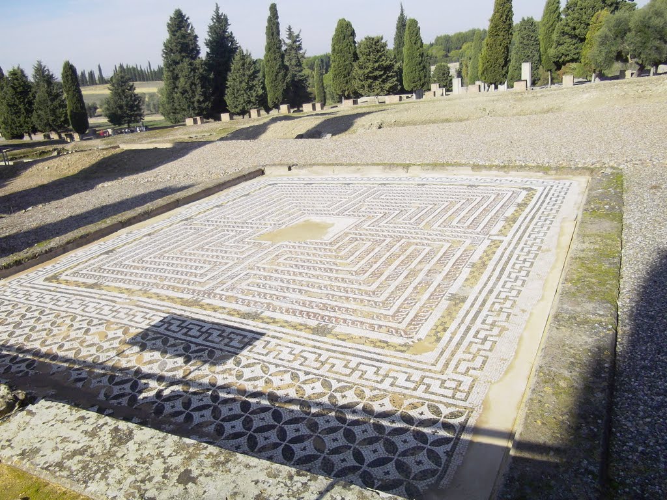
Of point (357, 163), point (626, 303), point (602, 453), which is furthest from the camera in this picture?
point (357, 163)

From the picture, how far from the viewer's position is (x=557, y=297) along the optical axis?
277 cm

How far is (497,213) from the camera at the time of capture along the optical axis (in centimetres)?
456

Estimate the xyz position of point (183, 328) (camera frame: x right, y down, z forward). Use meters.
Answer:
(-0.91, 0.48, 2.92)

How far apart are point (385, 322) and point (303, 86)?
1010 inches

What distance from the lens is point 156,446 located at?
146 centimetres

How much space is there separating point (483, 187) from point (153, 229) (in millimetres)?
3732

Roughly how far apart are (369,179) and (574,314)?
432 cm

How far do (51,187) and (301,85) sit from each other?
1812cm

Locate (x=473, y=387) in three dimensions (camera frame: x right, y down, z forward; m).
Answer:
(0.63, 0.62, 2.16)

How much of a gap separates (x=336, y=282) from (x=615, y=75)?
28033 millimetres

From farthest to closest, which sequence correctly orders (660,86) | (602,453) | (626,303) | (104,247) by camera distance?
1. (660,86)
2. (104,247)
3. (626,303)
4. (602,453)

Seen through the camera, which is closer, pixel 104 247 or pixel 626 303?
pixel 626 303

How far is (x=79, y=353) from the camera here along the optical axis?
107 inches

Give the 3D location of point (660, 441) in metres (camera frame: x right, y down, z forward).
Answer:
(1.16, 0.68, 1.70)

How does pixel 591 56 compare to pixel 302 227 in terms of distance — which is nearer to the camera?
pixel 302 227

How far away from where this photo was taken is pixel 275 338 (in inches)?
106

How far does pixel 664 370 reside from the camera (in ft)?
6.82

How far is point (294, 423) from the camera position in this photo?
2027mm

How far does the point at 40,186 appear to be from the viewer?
10.9 meters

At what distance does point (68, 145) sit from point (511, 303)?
21.3 metres

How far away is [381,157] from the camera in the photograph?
27.6 feet

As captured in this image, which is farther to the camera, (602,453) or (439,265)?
(439,265)
